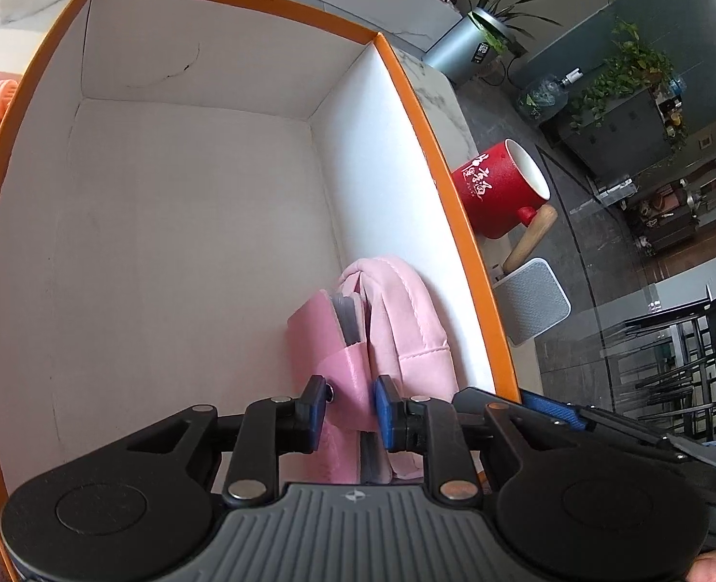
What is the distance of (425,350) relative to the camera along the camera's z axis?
0.159 m

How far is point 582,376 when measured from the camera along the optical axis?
145.5 centimetres

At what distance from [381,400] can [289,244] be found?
161 mm

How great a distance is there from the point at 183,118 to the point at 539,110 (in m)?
2.476

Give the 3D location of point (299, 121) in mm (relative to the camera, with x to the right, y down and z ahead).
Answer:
(-51, -150, 291)

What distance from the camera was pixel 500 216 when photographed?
1.175ft

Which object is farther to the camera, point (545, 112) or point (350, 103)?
point (545, 112)

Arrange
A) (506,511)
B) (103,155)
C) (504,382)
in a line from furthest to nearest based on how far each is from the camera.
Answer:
(103,155) → (504,382) → (506,511)

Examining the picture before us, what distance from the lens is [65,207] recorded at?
16.5 cm

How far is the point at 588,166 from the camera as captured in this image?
7.986 feet

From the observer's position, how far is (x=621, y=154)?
2204 millimetres

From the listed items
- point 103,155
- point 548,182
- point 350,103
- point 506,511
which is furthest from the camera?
point 548,182

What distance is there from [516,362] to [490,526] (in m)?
0.361

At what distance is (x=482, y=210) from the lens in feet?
1.186

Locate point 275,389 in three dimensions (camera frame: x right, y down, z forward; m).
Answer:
(-0.051, 0.060, 0.212)

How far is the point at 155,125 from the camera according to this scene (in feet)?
0.712

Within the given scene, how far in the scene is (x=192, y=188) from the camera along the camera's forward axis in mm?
222

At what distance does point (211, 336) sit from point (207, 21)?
0.217 meters

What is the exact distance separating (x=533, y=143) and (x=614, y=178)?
1.301 meters

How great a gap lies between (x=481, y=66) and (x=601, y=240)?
5.651 feet

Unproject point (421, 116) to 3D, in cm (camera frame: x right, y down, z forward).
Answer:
(3.9, -10.7, 20.1)

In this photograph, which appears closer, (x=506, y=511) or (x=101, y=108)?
(x=506, y=511)
